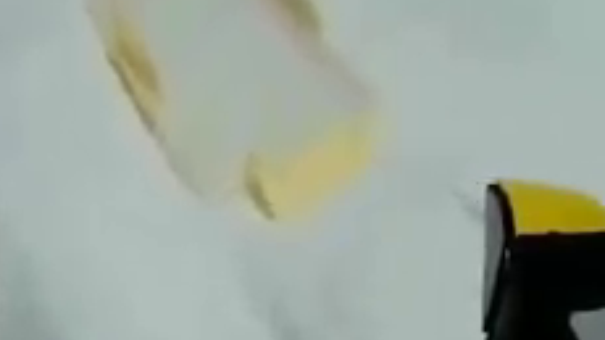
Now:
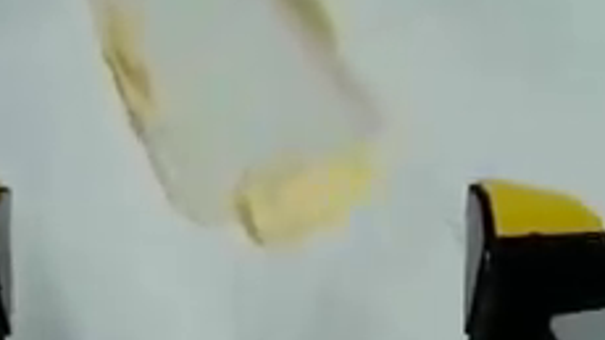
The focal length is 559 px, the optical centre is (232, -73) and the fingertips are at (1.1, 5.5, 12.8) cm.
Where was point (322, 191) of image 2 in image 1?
[327, 167]
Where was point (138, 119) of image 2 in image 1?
[147, 115]
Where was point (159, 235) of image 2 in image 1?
[172, 216]
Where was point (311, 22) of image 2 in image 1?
[301, 17]
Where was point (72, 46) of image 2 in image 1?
[74, 55]
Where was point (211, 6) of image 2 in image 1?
[207, 9]
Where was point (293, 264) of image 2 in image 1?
[304, 234]
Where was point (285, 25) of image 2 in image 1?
[276, 21]
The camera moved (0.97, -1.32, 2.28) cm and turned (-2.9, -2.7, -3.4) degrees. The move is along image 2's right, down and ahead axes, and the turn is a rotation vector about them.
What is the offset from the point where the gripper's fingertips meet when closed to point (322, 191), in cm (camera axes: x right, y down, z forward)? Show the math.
In image 1: (327, 167)
Lens distortion: too large to triangulate
Depth by eye ≈ 22.3 cm
Right of the camera ≈ 3.9 cm
Down from the camera ≈ 11.5 cm
From the fingertips = (right, down, depth) - fingertips = (3.9, 11.5, 22.3) - (1.1, 5.5, 12.8) = (2.8, 6.0, 9.5) cm
Is that point where the fingertips would close? no
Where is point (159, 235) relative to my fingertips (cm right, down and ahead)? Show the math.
In image 1: (172, 216)
Lens distortion: too large to triangulate
Depth by eye ≈ 20.2 cm
Right of the camera ≈ -3.0 cm
Down from the camera ≈ 12.6 cm
From the fingertips = (right, down, depth) - fingertips = (-3.0, 12.6, 20.2) - (1.1, 5.5, 12.8) = (-4.1, 7.1, 7.4) cm
Is that point where the fingertips would close? no
